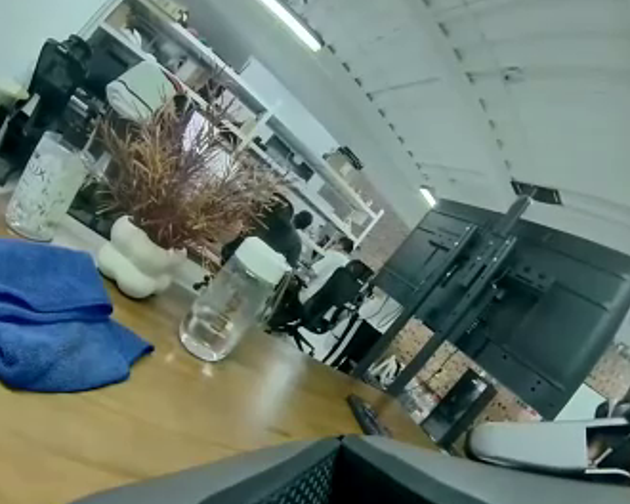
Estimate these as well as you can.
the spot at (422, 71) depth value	2.5 m
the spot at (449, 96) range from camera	2.5 m
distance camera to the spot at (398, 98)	3.2 m
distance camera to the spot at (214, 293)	0.3 m
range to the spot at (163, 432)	0.2 m
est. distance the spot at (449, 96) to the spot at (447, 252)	2.0 m
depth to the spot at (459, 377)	3.3 m
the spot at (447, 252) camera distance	1.4 m
